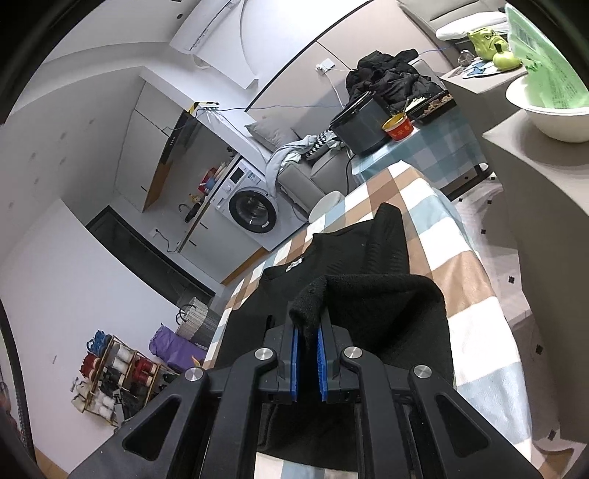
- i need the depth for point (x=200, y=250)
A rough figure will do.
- It's 9 feet away.
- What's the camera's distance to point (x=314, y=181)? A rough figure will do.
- Depth: 6 feet.
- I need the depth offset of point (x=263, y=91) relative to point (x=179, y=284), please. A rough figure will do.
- Just about -3 feet.
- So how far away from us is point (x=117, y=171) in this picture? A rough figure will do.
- About 7 feet.
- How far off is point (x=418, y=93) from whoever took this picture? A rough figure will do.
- 3 feet.
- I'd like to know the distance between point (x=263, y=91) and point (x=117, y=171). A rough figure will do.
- Roughly 8 feet in a straight line.
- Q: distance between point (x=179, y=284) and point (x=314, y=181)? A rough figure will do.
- Just about 8 feet.
